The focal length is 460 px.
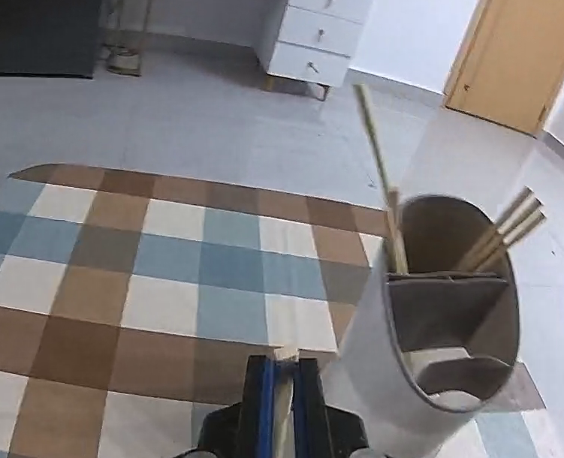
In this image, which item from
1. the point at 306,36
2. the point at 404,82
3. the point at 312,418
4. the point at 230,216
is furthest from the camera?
the point at 404,82

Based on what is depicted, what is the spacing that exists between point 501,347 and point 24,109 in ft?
4.970

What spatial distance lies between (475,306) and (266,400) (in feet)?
0.780

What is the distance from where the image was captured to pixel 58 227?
429 mm

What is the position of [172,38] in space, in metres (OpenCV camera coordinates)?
(-0.532, -0.939, 2.096)

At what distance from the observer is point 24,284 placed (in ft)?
1.184

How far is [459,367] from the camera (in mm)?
268

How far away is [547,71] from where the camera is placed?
2603mm

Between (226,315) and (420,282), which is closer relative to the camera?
(420,282)

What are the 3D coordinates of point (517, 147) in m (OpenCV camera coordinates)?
(1.420, -0.510, 2.517)

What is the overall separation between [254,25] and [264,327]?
81.94 inches

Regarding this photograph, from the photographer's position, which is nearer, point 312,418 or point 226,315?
point 312,418

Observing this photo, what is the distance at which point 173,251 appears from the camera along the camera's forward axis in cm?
45.0

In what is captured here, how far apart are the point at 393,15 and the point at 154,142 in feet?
5.208

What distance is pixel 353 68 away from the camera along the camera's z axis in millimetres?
2400

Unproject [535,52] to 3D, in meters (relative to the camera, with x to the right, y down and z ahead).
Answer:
(1.612, -1.152, 2.500)

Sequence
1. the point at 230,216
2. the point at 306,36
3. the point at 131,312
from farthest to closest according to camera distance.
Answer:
the point at 306,36, the point at 230,216, the point at 131,312

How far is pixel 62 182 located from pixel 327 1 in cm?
153.8

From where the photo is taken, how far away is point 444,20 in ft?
7.554

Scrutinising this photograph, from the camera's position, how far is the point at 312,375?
0.362ft

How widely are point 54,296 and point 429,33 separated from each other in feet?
8.218

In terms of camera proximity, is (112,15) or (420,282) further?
(112,15)

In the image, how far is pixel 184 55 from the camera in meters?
2.070
